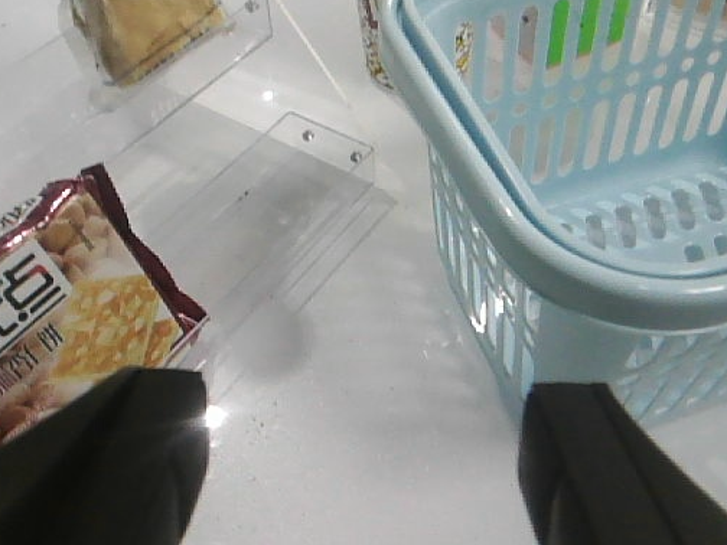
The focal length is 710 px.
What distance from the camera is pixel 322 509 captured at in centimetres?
37.4

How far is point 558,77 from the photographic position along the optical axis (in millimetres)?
416

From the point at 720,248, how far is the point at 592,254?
0.272m

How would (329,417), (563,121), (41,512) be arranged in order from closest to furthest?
(41,512) → (329,417) → (563,121)

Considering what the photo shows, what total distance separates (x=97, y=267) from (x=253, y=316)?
116mm

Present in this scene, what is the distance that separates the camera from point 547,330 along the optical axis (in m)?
0.301

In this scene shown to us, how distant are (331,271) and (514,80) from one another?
16.9 cm

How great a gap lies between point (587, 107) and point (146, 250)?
0.910 feet

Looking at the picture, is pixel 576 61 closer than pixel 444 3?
No

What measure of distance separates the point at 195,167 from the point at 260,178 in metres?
0.053

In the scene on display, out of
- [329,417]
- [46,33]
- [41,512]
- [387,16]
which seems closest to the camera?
[41,512]

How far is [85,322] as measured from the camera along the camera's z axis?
363 millimetres

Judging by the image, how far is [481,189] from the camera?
0.848 ft

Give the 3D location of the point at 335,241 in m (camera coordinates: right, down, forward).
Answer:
(-0.020, -0.022, 0.490)

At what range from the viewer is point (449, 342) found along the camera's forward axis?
0.433 meters

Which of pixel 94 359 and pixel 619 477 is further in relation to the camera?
pixel 94 359

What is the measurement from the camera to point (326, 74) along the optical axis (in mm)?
611

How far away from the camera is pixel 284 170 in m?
0.537

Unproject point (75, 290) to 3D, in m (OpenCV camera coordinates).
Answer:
(-0.143, 0.009, 0.355)

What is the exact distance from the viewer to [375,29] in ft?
1.796

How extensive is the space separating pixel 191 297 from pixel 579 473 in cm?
40.3

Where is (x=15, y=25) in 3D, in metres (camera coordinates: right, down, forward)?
(-0.330, -0.235, 0.677)
